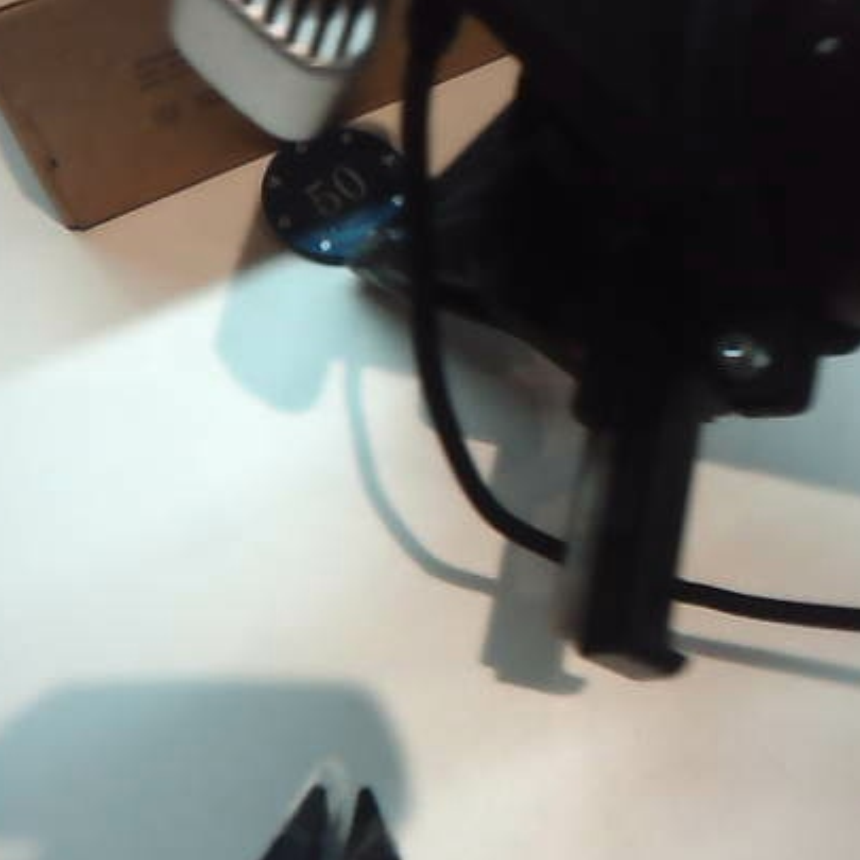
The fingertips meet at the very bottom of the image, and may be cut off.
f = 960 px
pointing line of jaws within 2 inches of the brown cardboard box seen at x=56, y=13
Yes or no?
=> no
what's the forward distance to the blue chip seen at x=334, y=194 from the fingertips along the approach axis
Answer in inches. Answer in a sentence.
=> The along-axis distance from the fingertips to the blue chip seen at x=334, y=194 works out to 7.0 inches.
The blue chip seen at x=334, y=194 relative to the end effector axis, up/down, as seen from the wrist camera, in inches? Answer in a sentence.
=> Looking through the wrist camera, the vertical separation between the gripper's forward line and the blue chip seen at x=334, y=194 is 0.6 inches up.
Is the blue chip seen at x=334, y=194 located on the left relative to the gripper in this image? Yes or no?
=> yes
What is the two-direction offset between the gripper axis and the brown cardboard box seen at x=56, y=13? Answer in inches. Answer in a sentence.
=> The in-plane displacement from the gripper axis to the brown cardboard box seen at x=56, y=13 amounts to 2.5 inches left and 2.4 inches up.
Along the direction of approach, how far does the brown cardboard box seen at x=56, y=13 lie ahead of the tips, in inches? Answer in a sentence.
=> The forward offset of the brown cardboard box seen at x=56, y=13 from the gripper's fingertips along the approach axis is 5.3 inches.
